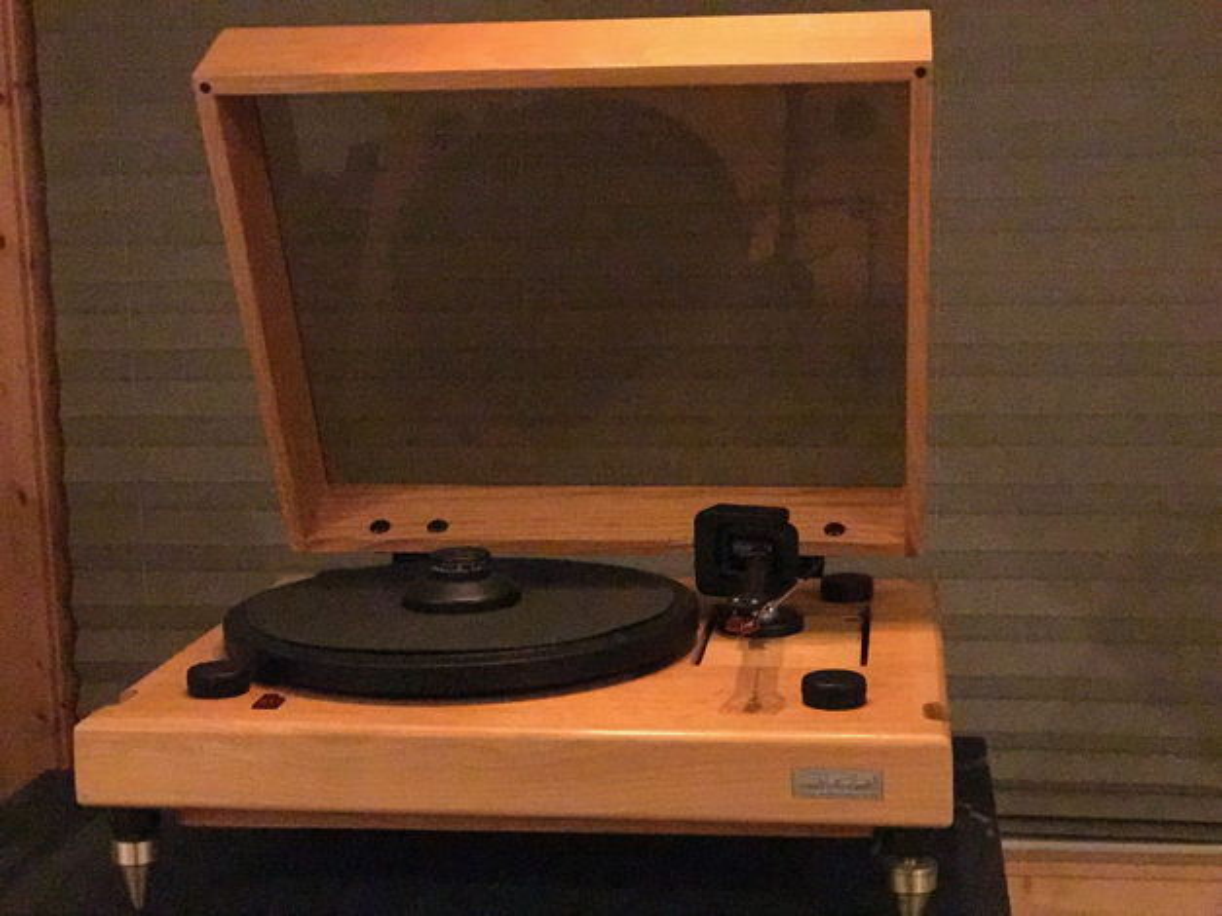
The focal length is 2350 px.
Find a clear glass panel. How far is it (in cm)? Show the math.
Position in the image: (601, 283)
Edge pixels: (291, 271), (899, 295)
Size in the image = √((899 - 291)² + (295 - 271)²) = 608 px
Real size ≈ 42.7 cm
Distance from the camera = focal length · real size / size in the image = 2350 · 42.7 / 608 = 165.0 cm
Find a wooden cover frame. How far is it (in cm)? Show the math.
Position in the image: (515, 71)
Edge pixels: (229, 246), (924, 275)
Size in the image = √((924 - 229)² + (275 - 246)²) = 696 px
Real size ≈ 45.3 cm
Distance from the camera = focal length · real size / size in the image = 2350 · 45.3 / 696 = 153.0 cm
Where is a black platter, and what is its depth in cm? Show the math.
Position in the image: (462, 626)
Edge pixels: (225, 634), (696, 618)
Size in the image = √((696 - 225)² + (634 - 618)²) = 471 px
Real size ≈ 29.6 cm
Distance from the camera = focal length · real size / size in the image = 2350 · 29.6 / 471 = 147.7 cm
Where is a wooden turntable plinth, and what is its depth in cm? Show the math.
Position in the image: (562, 745)
Edge pixels: (76, 768), (948, 727)
Size in the image = √((948 - 76)² + (768 - 727)²) = 873 px
Real size ≈ 50.7 cm
Distance from the camera = focal length · real size / size in the image = 2350 · 50.7 / 873 = 136.5 cm
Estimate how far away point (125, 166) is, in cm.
205.1
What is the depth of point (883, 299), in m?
1.59
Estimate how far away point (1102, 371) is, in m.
1.95
